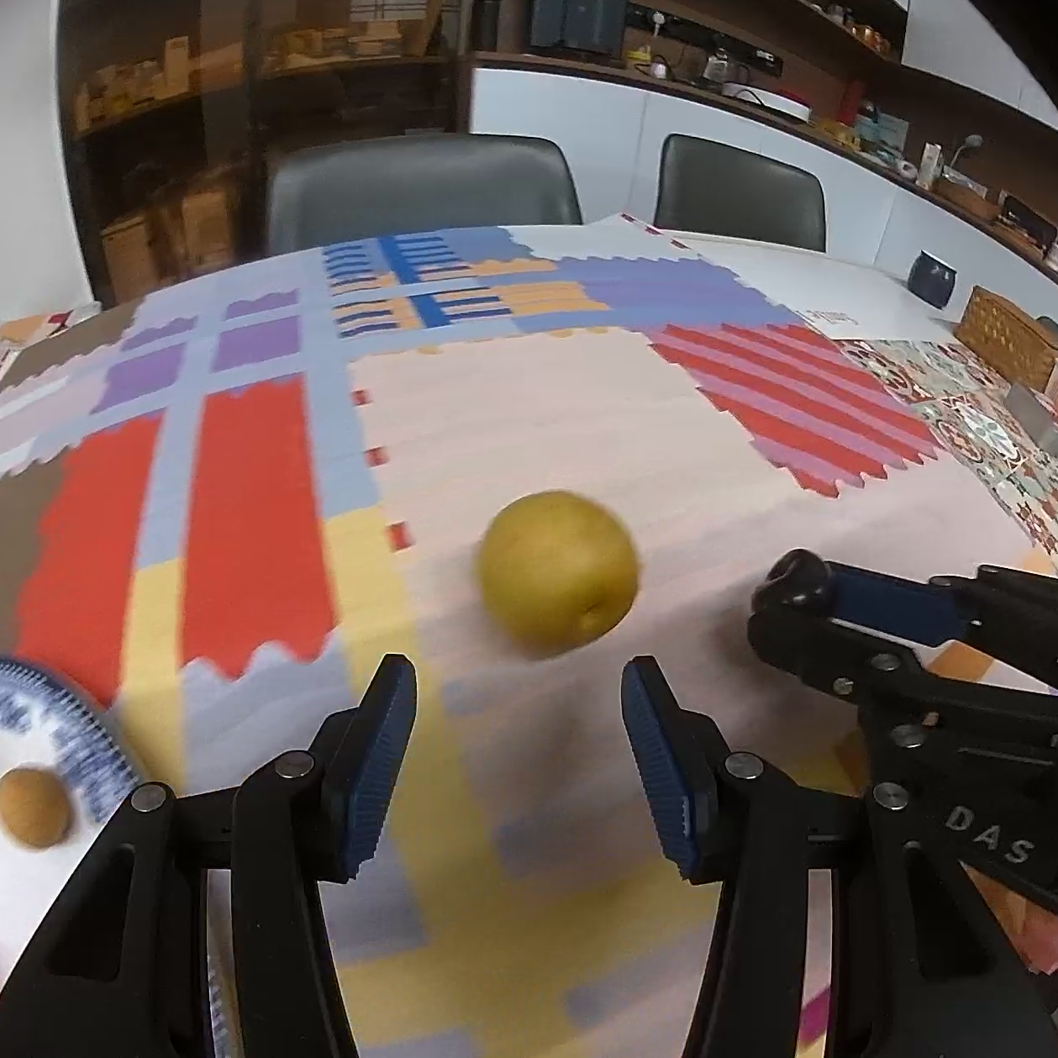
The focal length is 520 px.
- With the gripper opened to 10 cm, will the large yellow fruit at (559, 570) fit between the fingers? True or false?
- True
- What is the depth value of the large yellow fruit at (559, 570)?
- About 13.3 cm
